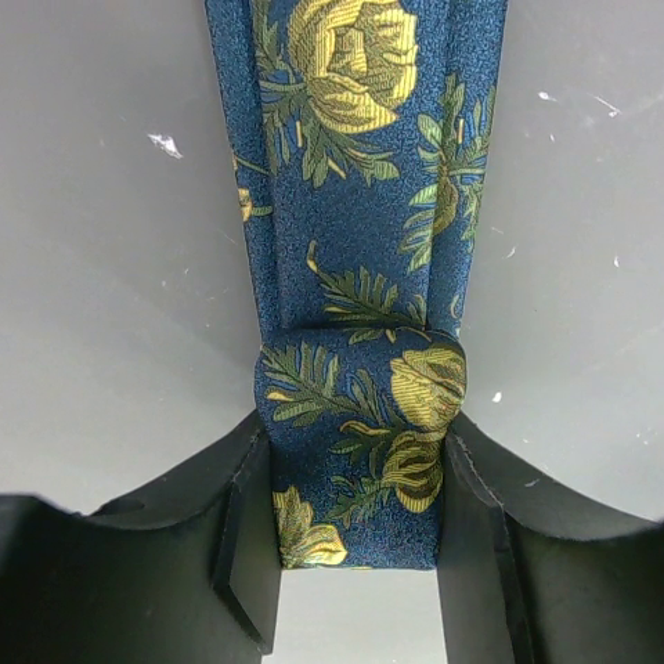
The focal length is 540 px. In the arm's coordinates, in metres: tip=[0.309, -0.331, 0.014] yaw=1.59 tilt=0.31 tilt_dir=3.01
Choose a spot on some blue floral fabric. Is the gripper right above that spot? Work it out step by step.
Blue floral fabric: pixel (358, 103)
Where the gripper would land: (359, 402)
Gap right in the image ≈ 0.002 m
Gap up in the image ≈ 0.079 m
Image right, in the arm's axes = (cos(yaw), sin(yaw)) = (cos(1.59), sin(1.59)) = (-0.019, 1.000)
Image up, in the arm's axes = (-sin(yaw), cos(yaw)) = (-1.000, -0.019)
Move = gap right × image right + gap up × image up = 0.002 × (-0.019, 1.000) + 0.079 × (-1.000, -0.019) = (-0.079, 0.000) m
Goal = tip + move = (0.309, -0.331) + (-0.079, 0.000) = (0.230, -0.331) m
Length of the move = √((-0.079)² + 0.000²) = 0.079 m
Lined up (within 0.02 m)? 0.079 ≥ 0.02, so no
